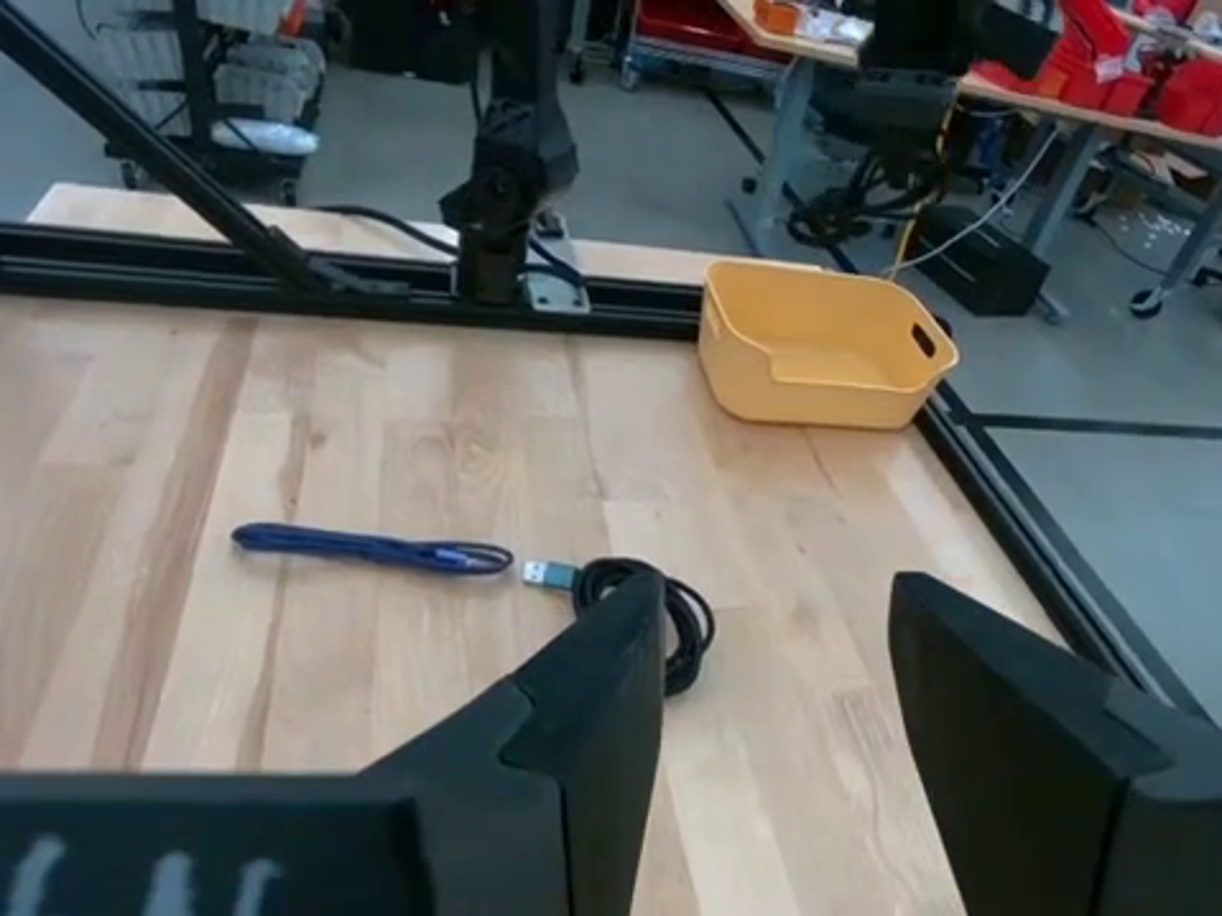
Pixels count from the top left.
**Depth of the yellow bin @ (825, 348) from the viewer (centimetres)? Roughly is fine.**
Around 76 cm.

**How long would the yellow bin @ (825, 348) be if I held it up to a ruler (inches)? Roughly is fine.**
Around 8 in.

